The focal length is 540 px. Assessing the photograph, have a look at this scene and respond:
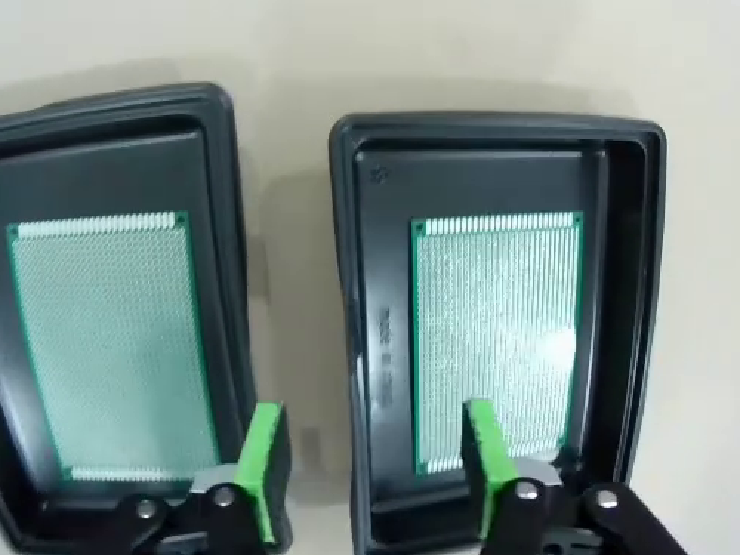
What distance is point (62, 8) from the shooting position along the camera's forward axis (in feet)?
0.549

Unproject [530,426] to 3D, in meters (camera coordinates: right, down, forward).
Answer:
(0.079, 0.074, 0.249)

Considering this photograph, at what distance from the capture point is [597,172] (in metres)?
0.221

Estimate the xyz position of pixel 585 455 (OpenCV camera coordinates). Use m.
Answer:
(0.112, 0.093, 0.253)

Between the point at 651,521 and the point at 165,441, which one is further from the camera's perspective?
the point at 165,441

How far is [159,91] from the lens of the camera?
6.17 inches

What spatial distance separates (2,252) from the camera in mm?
184

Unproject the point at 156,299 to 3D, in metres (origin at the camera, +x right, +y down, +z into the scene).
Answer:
(-0.085, 0.009, 0.201)

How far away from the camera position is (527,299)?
9.15 inches

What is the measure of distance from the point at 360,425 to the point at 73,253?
0.437 ft

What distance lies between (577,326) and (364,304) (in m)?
0.105

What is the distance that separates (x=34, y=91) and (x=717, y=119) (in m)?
0.321

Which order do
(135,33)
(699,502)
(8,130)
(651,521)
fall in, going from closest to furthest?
(651,521) < (8,130) < (135,33) < (699,502)

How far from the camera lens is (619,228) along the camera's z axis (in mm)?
216

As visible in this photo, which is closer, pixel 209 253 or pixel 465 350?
pixel 209 253

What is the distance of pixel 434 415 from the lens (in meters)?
0.238

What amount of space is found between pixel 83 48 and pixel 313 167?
0.105 metres

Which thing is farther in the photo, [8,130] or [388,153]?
[388,153]

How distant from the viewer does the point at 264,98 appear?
192mm

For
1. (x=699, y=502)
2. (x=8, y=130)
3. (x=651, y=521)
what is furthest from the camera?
(x=699, y=502)

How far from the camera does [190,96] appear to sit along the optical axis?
0.158m

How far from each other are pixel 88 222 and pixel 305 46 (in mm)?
109

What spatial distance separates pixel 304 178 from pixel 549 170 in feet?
0.341
